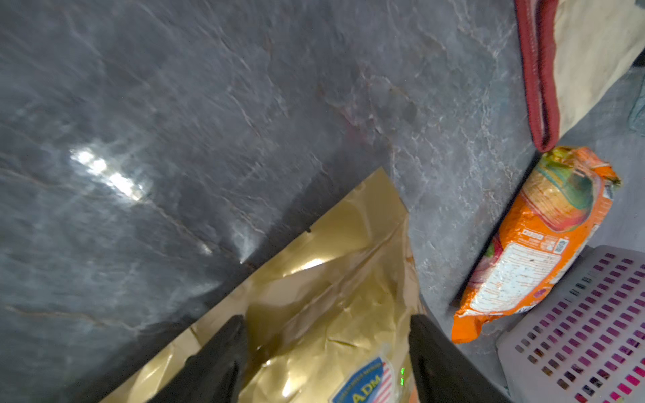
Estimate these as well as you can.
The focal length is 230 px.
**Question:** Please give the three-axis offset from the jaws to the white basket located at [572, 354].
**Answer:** 26.0 centimeters to the right; 15.7 centimeters down; 8.0 centimeters forward

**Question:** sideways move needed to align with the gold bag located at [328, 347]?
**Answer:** 0.1 centimeters to the right

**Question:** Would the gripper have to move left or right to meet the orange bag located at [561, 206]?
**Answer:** Right

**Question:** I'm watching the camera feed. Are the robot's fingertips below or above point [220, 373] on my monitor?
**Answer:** Above

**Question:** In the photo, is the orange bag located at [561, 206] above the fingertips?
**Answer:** Yes

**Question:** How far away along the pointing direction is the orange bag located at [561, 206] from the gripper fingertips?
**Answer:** 8.0 centimeters

